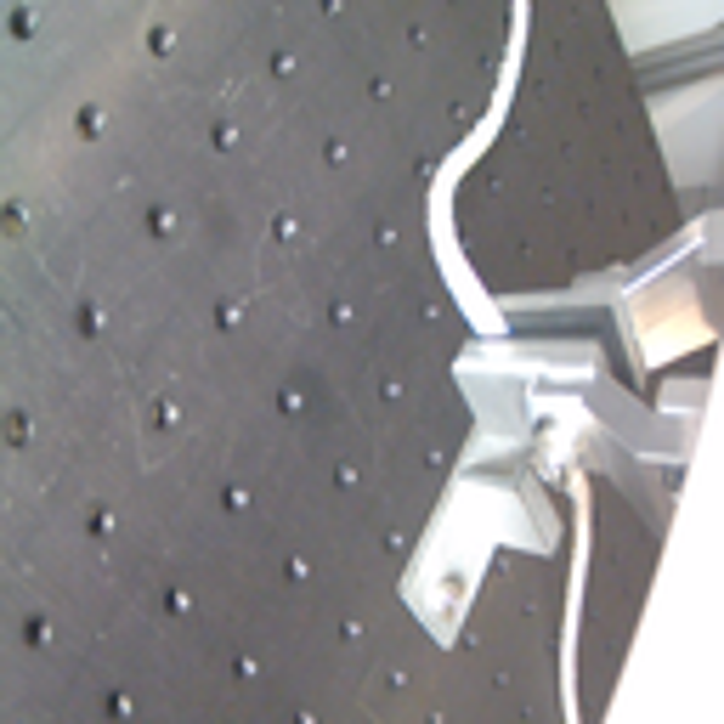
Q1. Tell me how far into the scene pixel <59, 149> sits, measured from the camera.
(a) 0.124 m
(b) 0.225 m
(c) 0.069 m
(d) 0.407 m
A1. (a) 0.124 m

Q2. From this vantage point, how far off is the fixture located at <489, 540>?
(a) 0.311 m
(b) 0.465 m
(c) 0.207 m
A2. (c) 0.207 m

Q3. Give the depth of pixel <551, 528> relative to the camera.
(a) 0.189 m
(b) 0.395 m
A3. (a) 0.189 m

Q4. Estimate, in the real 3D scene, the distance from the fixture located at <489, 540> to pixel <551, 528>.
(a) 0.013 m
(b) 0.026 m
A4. (b) 0.026 m

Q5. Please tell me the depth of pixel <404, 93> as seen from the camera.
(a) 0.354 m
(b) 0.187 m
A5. (b) 0.187 m

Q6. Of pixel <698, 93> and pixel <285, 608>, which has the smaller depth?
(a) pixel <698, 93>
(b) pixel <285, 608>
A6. (b) pixel <285, 608>

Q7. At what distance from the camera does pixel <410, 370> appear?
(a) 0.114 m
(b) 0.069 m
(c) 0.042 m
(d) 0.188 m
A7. (d) 0.188 m

